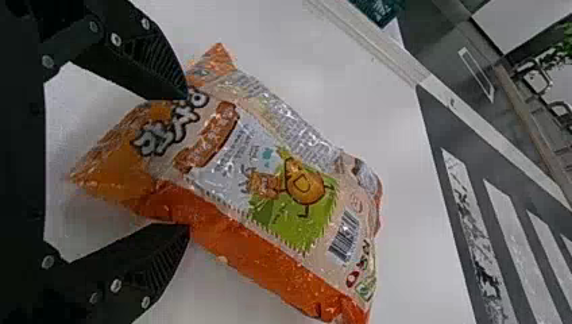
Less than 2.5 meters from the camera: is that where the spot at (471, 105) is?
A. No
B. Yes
A.

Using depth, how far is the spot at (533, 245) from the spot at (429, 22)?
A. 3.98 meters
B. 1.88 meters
A.

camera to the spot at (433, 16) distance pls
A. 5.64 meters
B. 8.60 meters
A.

